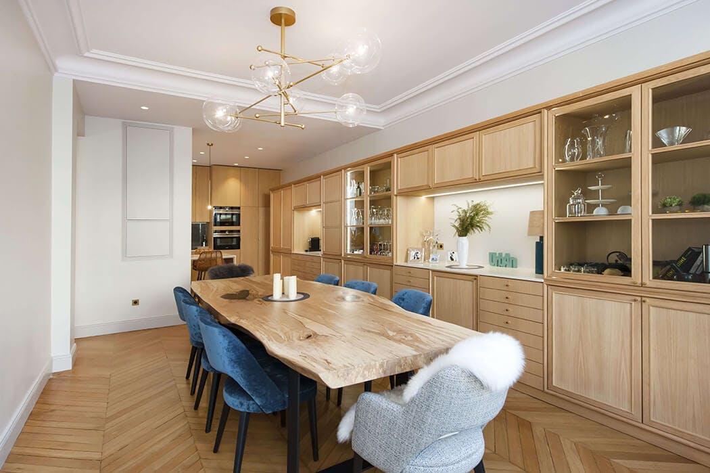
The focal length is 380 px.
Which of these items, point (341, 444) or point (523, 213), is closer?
point (341, 444)

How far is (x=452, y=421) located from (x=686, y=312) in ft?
5.71

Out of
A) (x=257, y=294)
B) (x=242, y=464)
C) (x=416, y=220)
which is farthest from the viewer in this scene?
(x=416, y=220)

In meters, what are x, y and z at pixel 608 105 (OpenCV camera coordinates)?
(1.67, -0.86, 2.51)

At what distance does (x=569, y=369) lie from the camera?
263cm

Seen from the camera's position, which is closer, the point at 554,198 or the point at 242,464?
the point at 242,464

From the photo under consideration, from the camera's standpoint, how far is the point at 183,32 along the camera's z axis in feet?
10.1

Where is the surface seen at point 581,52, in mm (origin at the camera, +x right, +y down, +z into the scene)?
(1744, -1418, 2953)

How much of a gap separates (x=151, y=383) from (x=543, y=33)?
4.20 meters

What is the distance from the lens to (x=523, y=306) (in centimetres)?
292

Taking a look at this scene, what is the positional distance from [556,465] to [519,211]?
7.08 ft

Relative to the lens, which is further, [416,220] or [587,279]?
[416,220]

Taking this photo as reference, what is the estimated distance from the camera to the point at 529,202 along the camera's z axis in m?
3.47

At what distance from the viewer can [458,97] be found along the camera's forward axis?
13.2ft

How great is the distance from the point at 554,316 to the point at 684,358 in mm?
741

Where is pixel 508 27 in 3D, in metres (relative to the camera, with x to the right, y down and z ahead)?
(1.20, -1.62, 2.98)

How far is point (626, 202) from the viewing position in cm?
242

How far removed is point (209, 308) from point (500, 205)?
2.77m

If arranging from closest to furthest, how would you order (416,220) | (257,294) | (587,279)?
(587,279) → (257,294) → (416,220)

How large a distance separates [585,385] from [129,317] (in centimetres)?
494

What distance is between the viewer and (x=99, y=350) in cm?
403

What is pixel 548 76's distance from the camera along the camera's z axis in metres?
3.18

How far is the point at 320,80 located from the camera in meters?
3.70
